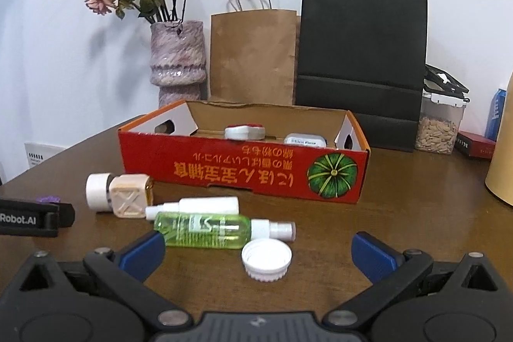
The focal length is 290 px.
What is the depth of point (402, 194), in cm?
37.0
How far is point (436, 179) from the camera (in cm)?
41.8
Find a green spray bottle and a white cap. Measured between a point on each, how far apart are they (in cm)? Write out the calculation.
Green spray bottle: pixel (212, 231), depth ≈ 24.7 cm
White cap: pixel (267, 260), depth ≈ 22.9 cm
Difference in the image plane ≈ 5.2 cm
Depth difference = 24.7 − 22.9 = 1.8 cm
Total distance = √(difference in the image plane² + depth difference²) = √(5.2² + 1.8²) = 5.5 cm
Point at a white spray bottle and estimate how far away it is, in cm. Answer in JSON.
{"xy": [197, 206], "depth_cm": 28.2}
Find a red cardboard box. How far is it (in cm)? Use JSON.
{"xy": [243, 167], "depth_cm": 34.9}
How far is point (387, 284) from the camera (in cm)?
6.9
